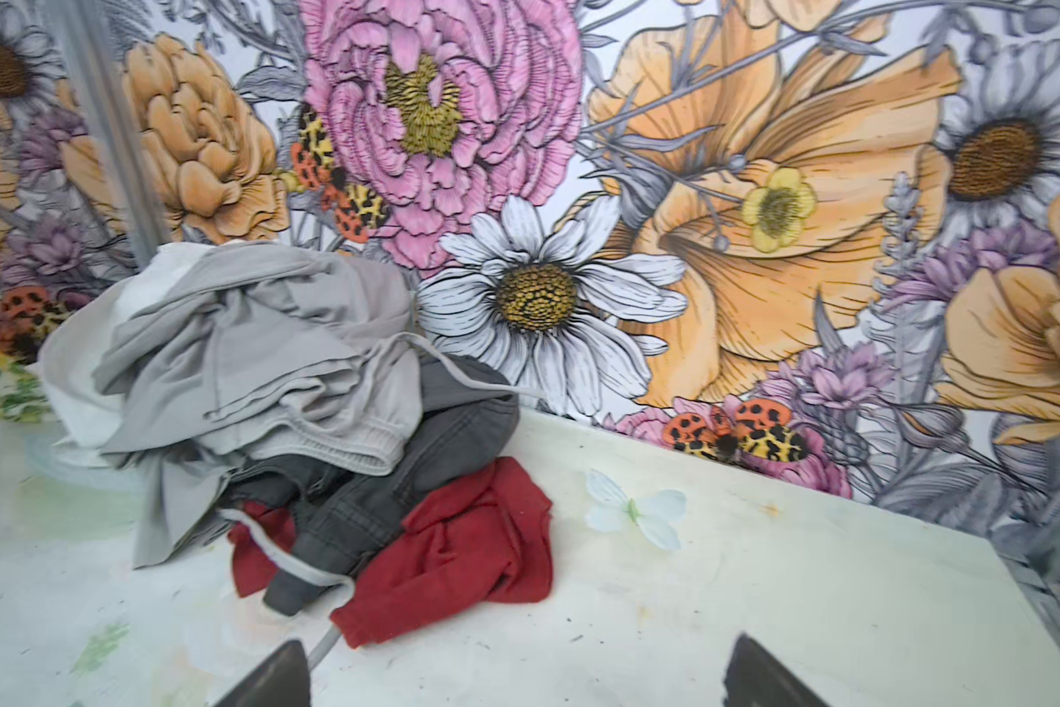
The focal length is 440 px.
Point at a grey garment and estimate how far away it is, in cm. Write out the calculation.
Location: (264, 346)
Edges: (112, 341), (418, 365)
Apparent size = sqrt((418 - 112)^2 + (365 - 341)^2) = 307 px
Actual size ≈ 28.5 cm
Depth = focal length * actual size / apparent size = 440 * 28.5 / 307 = 40.8 cm
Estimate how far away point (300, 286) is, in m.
0.473
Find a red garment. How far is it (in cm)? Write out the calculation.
Location: (471, 553)
Edges: (425, 499), (455, 613)
Apparent size = sqrt((455 - 425)^2 + (613 - 499)^2) = 118 px
Actual size ≈ 8.5 cm
Depth = focal length * actual size / apparent size = 440 * 8.5 / 118 = 31.7 cm
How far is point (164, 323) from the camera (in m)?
0.424
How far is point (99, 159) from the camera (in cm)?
62.8
